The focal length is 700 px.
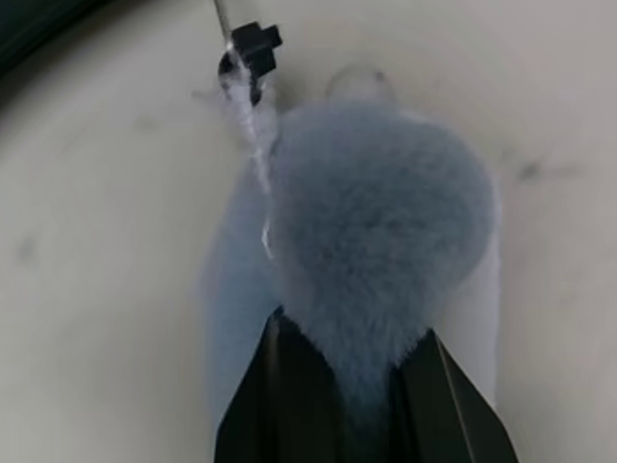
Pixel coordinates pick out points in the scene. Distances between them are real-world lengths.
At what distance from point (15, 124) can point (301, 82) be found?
70 mm

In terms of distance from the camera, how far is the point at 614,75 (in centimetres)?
19.2

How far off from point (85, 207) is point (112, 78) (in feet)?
0.105

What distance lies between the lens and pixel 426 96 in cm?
18.4

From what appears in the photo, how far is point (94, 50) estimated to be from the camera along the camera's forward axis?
0.562 feet

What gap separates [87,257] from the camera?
0.564 ft

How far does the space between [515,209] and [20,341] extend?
13.3 cm

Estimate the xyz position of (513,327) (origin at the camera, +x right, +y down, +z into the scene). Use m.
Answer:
(0.057, 0.027, 0.192)

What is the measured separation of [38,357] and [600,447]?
0.159 m

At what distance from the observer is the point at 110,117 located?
0.172 m

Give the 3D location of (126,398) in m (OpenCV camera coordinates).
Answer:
(-0.046, 0.042, 0.175)

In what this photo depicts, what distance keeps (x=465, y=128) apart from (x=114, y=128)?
0.090 meters

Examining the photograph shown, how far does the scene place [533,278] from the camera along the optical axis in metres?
0.193

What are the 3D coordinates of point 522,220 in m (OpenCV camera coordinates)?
(0.059, -0.003, 0.191)

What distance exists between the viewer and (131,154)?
0.567ft

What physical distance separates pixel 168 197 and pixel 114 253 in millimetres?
19

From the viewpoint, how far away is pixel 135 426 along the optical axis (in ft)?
0.577

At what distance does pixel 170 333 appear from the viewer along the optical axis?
17.5 centimetres
